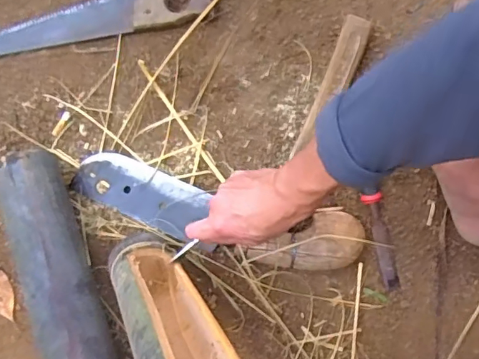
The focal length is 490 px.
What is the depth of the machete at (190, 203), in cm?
63.0
